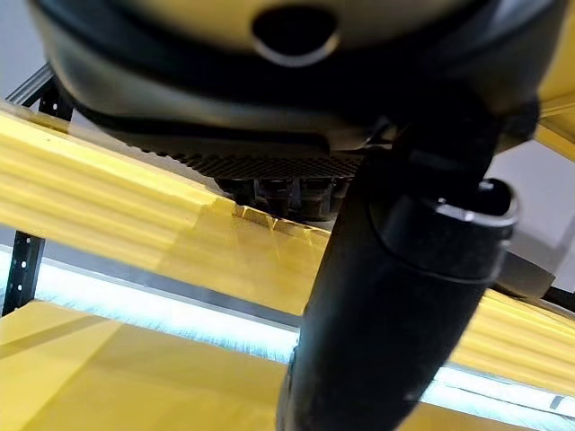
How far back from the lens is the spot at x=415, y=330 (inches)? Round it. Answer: 2 in
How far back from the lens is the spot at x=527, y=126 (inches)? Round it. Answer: 2 in
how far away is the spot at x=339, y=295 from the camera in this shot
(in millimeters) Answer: 65 mm
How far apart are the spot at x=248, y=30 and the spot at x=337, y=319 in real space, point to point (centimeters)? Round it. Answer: 6 cm
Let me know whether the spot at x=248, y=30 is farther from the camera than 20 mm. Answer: yep
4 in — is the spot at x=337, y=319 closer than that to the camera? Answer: yep
